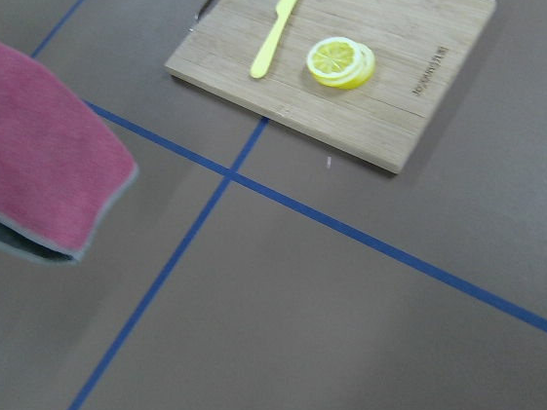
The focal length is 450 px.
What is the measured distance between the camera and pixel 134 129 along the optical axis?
0.571 meters

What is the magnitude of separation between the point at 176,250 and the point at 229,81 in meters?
0.215

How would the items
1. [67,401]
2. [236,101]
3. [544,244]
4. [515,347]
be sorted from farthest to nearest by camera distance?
[236,101]
[67,401]
[544,244]
[515,347]

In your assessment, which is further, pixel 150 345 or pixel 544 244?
pixel 150 345

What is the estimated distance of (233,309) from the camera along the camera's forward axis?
0.447 m

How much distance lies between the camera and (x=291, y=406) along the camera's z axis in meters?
0.400

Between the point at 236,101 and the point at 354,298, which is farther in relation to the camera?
the point at 236,101

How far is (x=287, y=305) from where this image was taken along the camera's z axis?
0.437 meters

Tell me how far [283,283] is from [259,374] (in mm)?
86

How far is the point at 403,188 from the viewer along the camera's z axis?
45.6 cm

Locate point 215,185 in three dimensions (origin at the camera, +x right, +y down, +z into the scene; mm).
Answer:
(-65, -22, 508)

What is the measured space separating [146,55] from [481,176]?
17.89 inches

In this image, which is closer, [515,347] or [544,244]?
[515,347]

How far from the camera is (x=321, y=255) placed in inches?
17.65

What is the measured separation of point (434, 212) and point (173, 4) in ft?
1.550

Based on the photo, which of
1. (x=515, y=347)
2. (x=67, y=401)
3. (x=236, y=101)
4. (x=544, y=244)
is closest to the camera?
(x=515, y=347)

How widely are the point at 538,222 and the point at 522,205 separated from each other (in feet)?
0.069

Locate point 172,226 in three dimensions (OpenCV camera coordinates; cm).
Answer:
(-11.3, 2.4, 50.1)

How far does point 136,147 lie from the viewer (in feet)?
1.829

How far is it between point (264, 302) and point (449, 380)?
176 millimetres

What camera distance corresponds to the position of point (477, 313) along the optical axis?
1.299 feet

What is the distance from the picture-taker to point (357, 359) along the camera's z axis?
1.322ft

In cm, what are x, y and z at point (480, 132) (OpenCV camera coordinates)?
(21.1, -7.4, 46.0)
